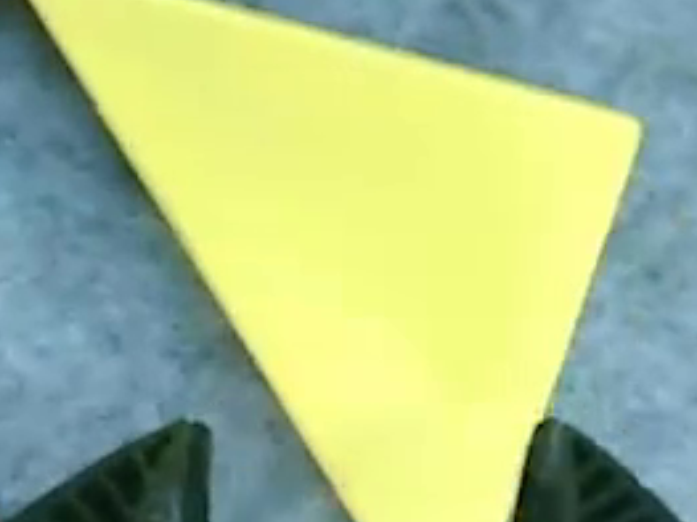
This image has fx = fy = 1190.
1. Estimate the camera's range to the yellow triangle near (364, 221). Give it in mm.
Approximately 131 millimeters.
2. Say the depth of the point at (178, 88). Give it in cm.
Approximately 12.6 centimeters.
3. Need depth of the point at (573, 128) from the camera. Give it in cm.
Approximately 12.9 centimeters.
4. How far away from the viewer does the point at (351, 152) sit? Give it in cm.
Approximately 12.9 centimeters.
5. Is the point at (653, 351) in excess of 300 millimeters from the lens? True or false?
False.
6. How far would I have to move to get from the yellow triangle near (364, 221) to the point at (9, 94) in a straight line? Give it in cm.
Approximately 4.3 centimeters.
